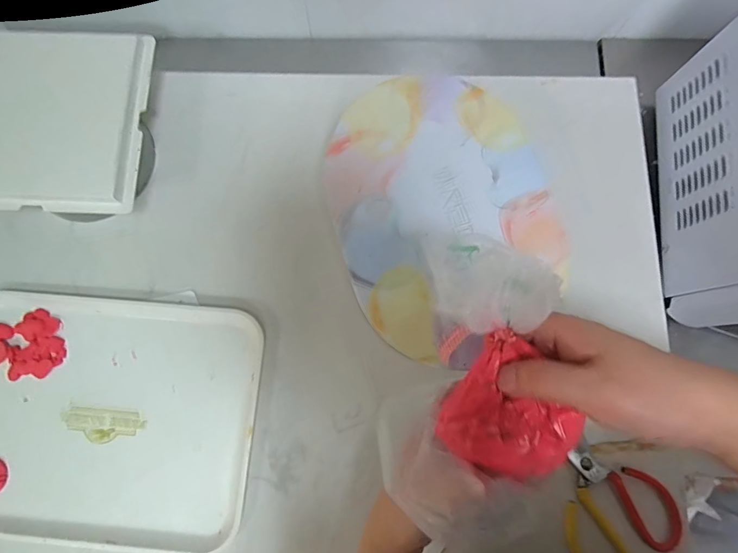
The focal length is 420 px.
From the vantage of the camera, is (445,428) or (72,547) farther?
(72,547)

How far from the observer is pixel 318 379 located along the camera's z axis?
0.52 meters

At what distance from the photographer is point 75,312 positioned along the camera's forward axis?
534mm

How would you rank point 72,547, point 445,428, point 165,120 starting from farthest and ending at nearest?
point 165,120 → point 72,547 → point 445,428

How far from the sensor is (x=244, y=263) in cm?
54.3

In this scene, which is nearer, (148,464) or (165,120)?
(148,464)

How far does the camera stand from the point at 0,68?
51.9 cm

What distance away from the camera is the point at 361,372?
1.725ft

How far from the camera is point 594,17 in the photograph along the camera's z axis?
0.61 metres

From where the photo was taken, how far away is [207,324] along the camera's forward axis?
1.707ft

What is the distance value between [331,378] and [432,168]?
0.28 metres

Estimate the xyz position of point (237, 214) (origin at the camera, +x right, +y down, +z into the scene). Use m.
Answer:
(-0.173, -0.082, 0.548)

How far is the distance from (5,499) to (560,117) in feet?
2.83

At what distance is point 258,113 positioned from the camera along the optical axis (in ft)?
1.86

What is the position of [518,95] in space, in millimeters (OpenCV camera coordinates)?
(210, -255, 596)

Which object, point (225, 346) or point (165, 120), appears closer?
point (225, 346)

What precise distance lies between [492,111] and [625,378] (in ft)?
1.22

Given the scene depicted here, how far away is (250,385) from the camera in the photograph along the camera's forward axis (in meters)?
0.50

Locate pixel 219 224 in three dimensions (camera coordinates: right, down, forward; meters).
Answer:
(-0.197, -0.068, 0.545)

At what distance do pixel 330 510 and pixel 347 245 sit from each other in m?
0.31

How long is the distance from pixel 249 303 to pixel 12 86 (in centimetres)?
40.4

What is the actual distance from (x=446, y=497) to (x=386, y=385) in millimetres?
231

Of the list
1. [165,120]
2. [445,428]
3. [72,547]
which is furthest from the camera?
[165,120]
